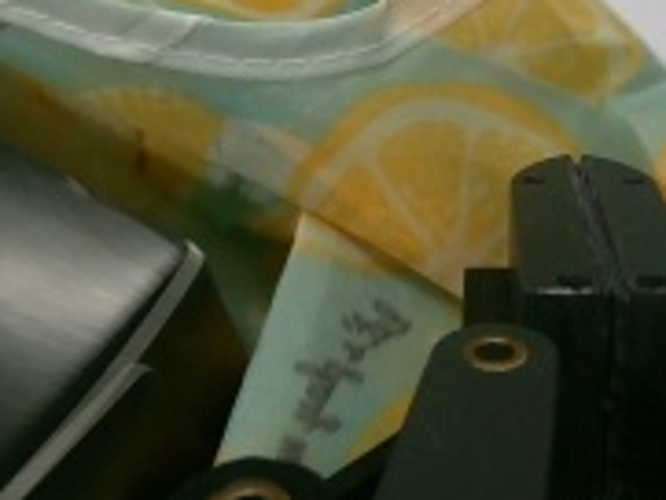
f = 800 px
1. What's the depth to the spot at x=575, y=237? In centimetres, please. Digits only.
8.5
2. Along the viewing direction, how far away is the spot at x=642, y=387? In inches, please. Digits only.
3.0
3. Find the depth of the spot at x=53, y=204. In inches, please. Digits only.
3.9
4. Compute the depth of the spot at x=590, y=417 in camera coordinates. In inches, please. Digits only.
3.1
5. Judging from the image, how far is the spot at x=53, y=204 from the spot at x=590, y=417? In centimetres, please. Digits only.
6.5
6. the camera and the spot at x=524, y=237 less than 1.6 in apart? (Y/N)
N
